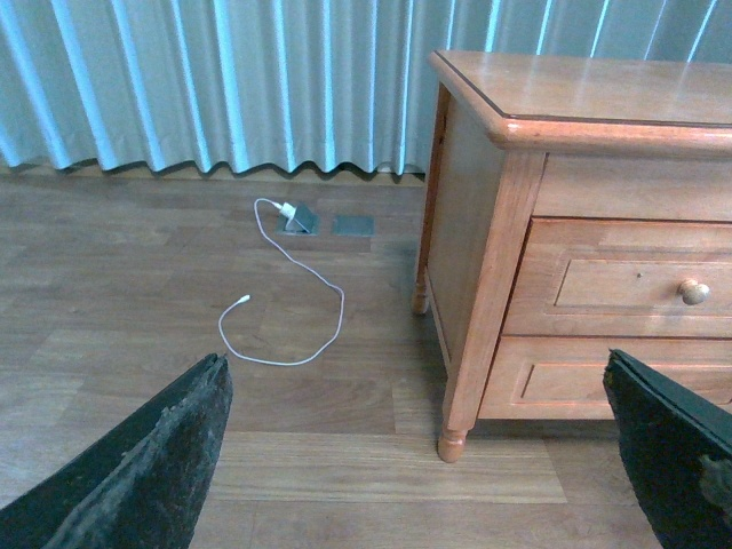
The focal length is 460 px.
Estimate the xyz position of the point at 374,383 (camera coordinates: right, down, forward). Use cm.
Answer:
(1.6, 18.4, 82.0)

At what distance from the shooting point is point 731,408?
59.1 cm

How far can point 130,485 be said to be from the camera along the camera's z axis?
0.221 feet

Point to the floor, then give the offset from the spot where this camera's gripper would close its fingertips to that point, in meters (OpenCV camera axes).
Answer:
(116,263), offset (-0.631, -0.065, 1.028)

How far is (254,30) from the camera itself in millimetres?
1339

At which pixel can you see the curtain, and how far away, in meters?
(207,80), 1.410 meters

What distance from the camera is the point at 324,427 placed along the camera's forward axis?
739 millimetres

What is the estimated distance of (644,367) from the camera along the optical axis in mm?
92

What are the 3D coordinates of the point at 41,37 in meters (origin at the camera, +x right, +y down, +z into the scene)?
(-0.943, -0.710, 1.317)

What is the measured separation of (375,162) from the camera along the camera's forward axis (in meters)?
1.618

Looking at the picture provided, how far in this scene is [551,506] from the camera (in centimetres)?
62.8

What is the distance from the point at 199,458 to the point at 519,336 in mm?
477

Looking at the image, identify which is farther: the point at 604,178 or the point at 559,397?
the point at 559,397

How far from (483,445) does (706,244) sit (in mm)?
420

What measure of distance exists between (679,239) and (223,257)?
984 millimetres

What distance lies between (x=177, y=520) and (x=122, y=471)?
0.081ft

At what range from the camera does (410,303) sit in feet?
3.340

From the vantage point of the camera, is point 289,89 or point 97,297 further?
point 289,89

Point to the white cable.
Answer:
(341,294)

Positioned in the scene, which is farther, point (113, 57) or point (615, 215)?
point (113, 57)
